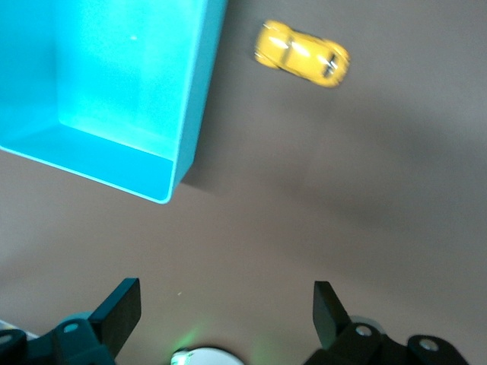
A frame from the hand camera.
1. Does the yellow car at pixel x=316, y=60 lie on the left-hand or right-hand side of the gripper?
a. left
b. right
b.
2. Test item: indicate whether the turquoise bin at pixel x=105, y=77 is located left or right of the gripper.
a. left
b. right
a.
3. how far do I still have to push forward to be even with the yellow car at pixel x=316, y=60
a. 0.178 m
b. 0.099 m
a.
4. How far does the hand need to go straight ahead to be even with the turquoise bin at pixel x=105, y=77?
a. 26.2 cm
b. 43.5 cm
a.
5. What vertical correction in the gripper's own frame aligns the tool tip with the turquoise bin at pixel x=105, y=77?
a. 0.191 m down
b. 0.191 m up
b.
